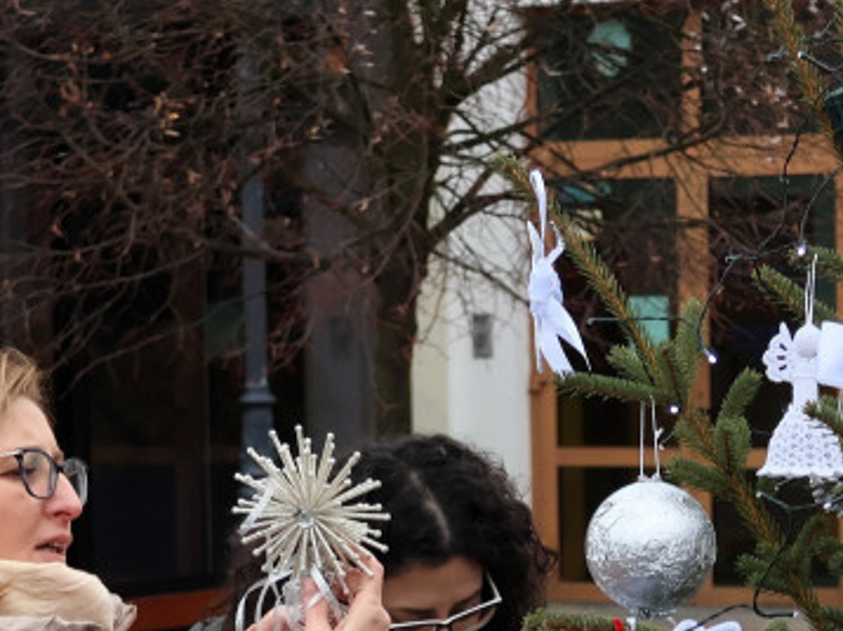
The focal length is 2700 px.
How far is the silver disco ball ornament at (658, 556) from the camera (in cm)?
278.7
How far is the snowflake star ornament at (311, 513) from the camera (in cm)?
290.8
